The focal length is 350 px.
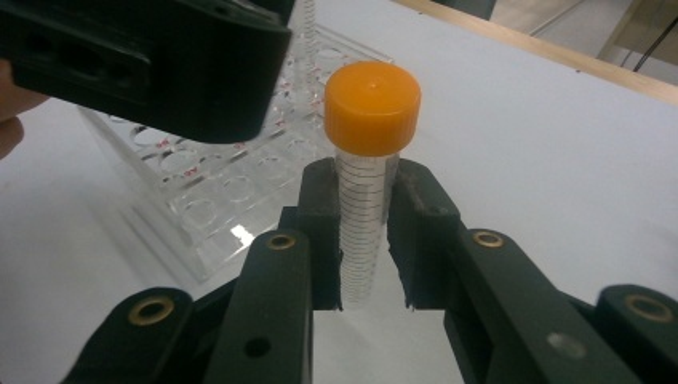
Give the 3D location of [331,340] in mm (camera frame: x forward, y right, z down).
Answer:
(171, -3, 73)

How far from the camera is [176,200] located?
5.77 inches

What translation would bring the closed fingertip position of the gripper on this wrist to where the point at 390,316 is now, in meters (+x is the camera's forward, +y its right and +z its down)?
(0.068, 0.018, 0.058)

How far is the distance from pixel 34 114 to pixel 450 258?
1.108 ft

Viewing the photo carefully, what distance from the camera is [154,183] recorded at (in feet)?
0.471

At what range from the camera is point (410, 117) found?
0.212 ft

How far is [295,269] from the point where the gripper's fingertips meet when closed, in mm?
53

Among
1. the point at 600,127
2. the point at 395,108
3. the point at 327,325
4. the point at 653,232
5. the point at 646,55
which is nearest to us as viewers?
the point at 395,108

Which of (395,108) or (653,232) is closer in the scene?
(395,108)

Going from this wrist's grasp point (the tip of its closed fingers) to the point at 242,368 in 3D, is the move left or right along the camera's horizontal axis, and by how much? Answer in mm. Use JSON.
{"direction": "left", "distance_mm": 22}

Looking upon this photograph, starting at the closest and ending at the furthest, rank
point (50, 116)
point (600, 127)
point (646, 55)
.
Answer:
1. point (50, 116)
2. point (600, 127)
3. point (646, 55)

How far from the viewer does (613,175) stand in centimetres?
26.1

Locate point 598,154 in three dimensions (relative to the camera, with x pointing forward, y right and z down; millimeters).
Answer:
(276, 208, -30)

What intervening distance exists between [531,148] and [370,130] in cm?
26.3

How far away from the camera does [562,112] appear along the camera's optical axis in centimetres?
31.3

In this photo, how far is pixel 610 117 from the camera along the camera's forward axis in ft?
1.023

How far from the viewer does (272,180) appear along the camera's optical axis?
0.701 ft

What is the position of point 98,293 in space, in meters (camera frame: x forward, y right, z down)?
(0.180, -0.125, 0.053)

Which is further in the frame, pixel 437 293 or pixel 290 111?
pixel 290 111

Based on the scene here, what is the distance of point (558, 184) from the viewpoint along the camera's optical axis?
25.1cm

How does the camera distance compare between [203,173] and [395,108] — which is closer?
[395,108]

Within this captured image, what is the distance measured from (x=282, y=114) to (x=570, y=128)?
0.259 m

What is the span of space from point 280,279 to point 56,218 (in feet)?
0.717

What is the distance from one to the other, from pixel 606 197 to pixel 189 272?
28.2 centimetres

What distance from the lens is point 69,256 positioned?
0.193 m

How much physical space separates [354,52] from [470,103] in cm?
14.5

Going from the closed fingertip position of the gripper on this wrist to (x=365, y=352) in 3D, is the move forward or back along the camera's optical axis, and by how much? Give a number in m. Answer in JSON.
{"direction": "forward", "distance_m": 0.056}
